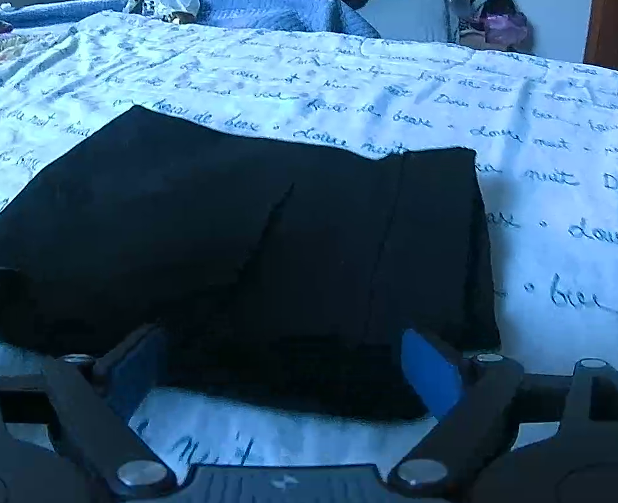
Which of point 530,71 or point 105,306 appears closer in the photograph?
point 105,306

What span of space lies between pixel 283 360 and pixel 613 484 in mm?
143

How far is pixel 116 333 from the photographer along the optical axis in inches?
7.49

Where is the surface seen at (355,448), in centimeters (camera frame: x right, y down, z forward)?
(1.8, 7.4, 16.8)

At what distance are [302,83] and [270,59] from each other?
10.9 centimetres

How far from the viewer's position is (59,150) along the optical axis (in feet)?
1.241

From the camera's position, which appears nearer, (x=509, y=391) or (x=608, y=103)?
(x=509, y=391)

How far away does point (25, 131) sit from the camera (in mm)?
415

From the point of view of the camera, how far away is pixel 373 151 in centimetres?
35.1

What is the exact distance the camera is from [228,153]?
298mm

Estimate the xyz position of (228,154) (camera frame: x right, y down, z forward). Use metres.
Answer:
(-0.052, -0.062, 0.298)

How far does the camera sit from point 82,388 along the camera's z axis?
3.02 inches

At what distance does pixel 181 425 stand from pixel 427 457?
13.9 centimetres

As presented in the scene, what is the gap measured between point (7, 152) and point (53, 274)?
25.7 centimetres

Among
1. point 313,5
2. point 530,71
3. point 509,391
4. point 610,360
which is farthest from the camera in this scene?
point 313,5

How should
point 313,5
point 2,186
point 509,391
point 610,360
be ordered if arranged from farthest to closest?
point 313,5 → point 2,186 → point 610,360 → point 509,391

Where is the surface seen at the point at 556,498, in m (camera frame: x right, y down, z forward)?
(0.032, 0.032, 0.050)

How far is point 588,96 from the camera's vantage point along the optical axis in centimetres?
44.1

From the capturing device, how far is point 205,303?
19.8cm

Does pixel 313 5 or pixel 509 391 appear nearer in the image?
pixel 509 391

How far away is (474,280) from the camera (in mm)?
205

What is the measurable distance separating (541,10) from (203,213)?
249.0cm

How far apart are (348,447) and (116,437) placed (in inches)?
4.79
